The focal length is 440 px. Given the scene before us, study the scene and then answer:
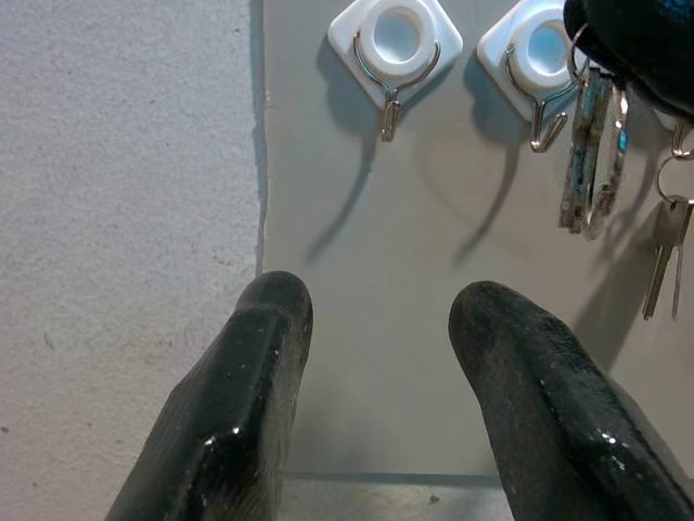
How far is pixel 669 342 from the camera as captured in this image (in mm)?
213

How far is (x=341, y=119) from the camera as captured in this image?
0.610 ft

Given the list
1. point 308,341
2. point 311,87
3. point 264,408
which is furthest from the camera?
point 311,87

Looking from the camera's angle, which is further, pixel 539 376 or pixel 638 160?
pixel 638 160

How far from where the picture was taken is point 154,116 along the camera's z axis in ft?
0.61

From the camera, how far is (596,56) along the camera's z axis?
0.11m

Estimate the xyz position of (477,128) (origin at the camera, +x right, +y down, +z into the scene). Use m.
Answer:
(0.053, -0.056, 0.189)

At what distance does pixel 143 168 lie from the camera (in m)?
0.19

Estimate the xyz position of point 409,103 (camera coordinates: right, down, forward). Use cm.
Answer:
(2.4, -6.5, 18.5)

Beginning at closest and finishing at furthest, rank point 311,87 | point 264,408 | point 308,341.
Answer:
1. point 264,408
2. point 308,341
3. point 311,87

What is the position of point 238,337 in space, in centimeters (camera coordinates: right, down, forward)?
(-1.8, 1.2, 7.0)

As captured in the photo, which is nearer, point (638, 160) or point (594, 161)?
point (594, 161)

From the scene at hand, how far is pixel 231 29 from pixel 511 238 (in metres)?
0.15

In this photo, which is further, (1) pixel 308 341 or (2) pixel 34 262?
(2) pixel 34 262

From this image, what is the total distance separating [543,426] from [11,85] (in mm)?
230

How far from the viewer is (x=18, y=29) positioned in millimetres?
180

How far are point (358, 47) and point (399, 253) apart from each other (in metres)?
0.09

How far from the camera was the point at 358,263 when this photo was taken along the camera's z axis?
20.0 centimetres

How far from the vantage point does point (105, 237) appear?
7.78 inches

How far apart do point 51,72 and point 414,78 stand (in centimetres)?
15.1

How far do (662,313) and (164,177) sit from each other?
0.781ft

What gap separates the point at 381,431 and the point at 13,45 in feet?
0.77

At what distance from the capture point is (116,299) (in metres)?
0.20
